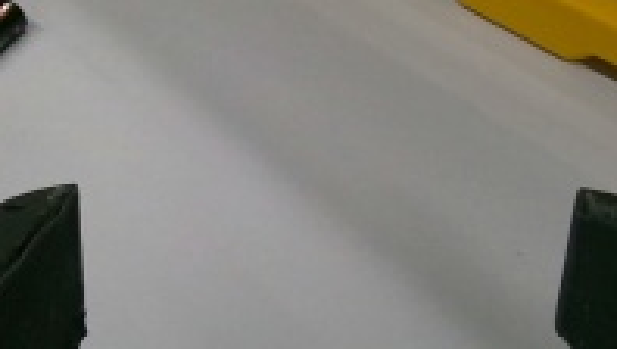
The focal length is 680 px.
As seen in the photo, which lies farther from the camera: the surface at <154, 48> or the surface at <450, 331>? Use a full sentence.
Ranking the surface at <154, 48> and the surface at <450, 331> by depth, the farther comes out as the surface at <154, 48>.

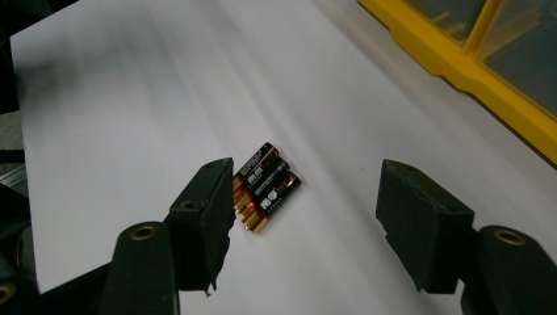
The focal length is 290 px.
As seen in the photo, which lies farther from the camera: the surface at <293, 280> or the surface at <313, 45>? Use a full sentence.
Ranking the surface at <293, 280> and the surface at <313, 45> by depth, the farther comes out as the surface at <313, 45>.

